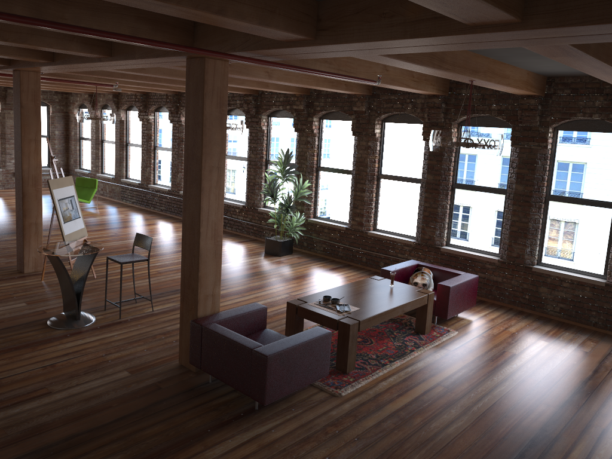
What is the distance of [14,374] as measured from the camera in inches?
199

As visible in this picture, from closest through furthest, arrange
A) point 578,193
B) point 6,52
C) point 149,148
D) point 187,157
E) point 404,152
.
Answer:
1. point 187,157
2. point 6,52
3. point 578,193
4. point 404,152
5. point 149,148

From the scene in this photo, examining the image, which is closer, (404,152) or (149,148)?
(404,152)

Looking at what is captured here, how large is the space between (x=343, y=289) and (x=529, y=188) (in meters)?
3.26

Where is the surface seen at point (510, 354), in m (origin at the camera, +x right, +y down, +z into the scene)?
(2.40, 1.76, 6.22)

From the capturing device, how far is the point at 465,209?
8.54m

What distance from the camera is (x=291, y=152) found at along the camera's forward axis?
394 inches

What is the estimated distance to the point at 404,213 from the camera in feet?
30.5

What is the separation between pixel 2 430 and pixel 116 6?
3455 mm

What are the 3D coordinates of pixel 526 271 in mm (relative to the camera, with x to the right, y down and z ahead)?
(3242, 969, 7772)

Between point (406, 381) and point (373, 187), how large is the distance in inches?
185

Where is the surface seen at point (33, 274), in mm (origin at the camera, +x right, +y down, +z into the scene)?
(-4212, 1077, 8191)

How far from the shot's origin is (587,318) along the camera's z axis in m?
7.27

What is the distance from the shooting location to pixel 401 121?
9.19 m

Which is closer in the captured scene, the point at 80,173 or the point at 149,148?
the point at 149,148

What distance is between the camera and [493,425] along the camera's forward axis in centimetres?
466

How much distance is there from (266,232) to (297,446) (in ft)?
24.3

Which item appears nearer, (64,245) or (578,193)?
(64,245)

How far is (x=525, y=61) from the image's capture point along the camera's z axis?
6.04m

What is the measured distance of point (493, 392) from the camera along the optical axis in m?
5.27

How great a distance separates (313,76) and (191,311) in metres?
4.36

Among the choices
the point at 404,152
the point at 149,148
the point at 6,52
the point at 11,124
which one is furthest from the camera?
the point at 11,124

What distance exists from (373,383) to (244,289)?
3.24 metres
